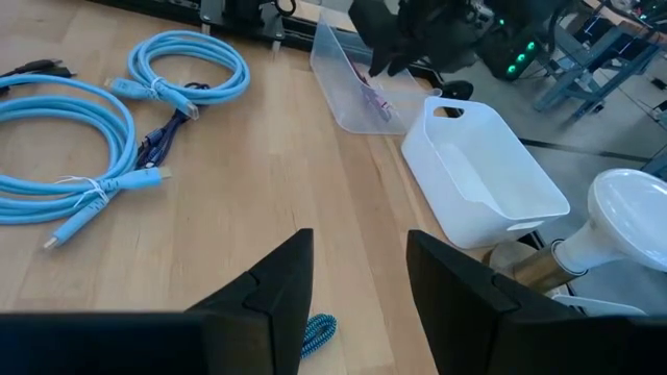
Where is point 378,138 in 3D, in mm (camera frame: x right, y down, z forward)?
(68, -70, 491)

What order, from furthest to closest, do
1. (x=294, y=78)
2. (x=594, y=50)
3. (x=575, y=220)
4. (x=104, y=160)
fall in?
(x=594, y=50), (x=575, y=220), (x=294, y=78), (x=104, y=160)

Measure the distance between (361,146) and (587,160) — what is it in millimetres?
3057

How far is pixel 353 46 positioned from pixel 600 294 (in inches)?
78.13

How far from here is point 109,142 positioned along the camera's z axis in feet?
1.05

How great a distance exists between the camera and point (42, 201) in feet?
0.88

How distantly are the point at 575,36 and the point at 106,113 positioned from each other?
3.57 metres

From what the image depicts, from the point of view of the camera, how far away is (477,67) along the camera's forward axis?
317.3 centimetres

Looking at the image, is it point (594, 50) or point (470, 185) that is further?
point (594, 50)

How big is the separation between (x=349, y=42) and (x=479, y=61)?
3.16 m

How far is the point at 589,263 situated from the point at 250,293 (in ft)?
1.19

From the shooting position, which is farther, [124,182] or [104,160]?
[104,160]

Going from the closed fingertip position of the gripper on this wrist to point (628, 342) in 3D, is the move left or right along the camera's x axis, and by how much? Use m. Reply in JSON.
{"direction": "right", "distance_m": 0.022}

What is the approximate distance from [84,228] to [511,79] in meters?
3.60

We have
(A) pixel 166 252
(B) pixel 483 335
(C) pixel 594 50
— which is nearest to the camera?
(B) pixel 483 335

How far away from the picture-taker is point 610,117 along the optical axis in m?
3.52

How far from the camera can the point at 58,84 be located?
0.35m

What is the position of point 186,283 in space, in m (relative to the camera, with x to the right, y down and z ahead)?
(-0.119, 0.080, 0.275)

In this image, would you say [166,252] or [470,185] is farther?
[470,185]

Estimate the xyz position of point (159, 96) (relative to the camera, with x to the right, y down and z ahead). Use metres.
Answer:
(-0.187, -0.098, 0.366)

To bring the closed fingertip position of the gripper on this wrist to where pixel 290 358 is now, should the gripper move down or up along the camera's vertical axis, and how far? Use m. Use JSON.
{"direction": "down", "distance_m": 0.020}

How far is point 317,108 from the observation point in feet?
1.59

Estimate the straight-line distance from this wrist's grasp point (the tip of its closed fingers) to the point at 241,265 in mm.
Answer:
219

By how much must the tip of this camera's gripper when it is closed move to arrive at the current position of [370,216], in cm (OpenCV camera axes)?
(3.4, 1.6, 28.3)

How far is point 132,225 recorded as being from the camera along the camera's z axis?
0.29m

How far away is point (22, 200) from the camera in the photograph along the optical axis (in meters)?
0.26

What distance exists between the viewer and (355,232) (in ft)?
1.21
